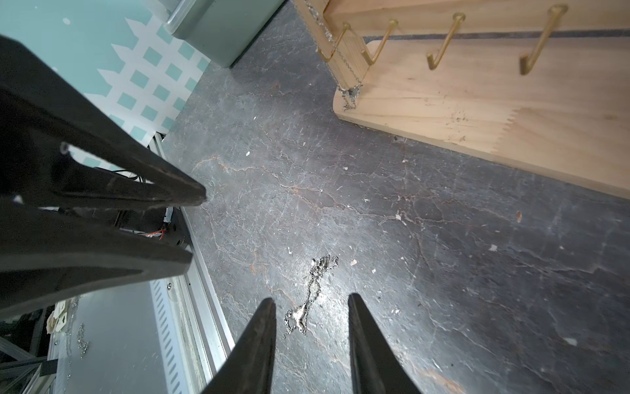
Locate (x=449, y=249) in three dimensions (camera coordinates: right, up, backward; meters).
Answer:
(0.104, -0.040, -0.164)

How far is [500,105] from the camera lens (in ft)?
0.537

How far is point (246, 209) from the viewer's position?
304 millimetres

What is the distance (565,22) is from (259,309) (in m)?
0.181

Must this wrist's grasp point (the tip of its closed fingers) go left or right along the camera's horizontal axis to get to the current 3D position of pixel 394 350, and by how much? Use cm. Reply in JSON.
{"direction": "right", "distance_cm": 6.3}

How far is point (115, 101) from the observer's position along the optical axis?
1.756 ft

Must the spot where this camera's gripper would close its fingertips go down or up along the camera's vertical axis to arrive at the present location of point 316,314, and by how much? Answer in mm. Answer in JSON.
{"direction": "down", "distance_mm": 57}

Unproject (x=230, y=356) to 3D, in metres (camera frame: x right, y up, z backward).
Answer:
(-0.025, -0.048, -0.068)

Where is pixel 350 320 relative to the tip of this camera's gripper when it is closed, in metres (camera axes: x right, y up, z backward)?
(0.017, -0.002, 0.000)

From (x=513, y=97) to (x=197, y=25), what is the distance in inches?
17.90

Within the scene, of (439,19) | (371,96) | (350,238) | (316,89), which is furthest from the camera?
(316,89)

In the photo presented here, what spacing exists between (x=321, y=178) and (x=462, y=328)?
0.168 meters

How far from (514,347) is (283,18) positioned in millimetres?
498

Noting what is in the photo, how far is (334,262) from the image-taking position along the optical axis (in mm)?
211

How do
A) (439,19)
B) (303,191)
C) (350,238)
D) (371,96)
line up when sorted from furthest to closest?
(303,191) → (371,96) → (350,238) → (439,19)

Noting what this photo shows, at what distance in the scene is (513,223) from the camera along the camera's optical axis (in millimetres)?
149

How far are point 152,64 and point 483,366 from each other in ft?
2.455

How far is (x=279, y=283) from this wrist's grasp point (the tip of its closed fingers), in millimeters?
153

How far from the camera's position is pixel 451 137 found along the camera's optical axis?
176mm

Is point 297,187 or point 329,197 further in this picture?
point 297,187

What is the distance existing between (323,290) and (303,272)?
0.028 m

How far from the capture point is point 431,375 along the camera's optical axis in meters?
0.149

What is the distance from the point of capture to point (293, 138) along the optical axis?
292 mm

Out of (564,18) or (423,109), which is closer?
(564,18)

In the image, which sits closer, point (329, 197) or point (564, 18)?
point (564, 18)

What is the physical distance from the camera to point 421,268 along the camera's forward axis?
6.70 inches

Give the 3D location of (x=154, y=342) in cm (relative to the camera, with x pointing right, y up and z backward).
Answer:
(-23.0, -21.1, -32.7)
